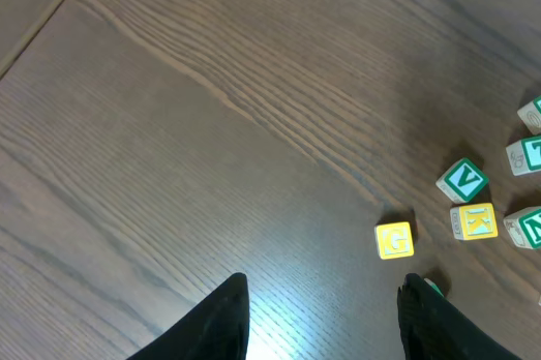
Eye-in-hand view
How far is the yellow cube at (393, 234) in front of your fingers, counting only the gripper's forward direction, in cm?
17.7cm.
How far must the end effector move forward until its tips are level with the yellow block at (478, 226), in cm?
17.6cm forward.
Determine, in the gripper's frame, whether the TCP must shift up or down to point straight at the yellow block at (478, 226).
It's down.
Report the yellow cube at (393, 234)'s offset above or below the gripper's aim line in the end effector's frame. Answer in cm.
It's 11.0cm down in the gripper's frame.
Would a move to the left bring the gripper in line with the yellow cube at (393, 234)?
no
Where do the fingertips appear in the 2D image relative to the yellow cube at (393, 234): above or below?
The fingertips appear below the yellow cube at (393, 234) in the 2D image.
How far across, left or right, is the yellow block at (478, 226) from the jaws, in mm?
About 140mm right, I think.
